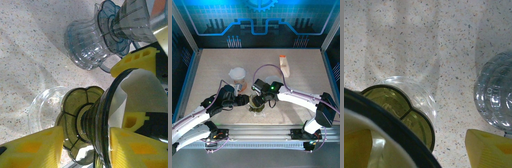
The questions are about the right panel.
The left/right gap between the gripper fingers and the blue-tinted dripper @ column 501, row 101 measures 8.7 centimeters right.
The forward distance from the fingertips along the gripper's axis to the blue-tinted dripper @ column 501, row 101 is 5.1 centimeters.
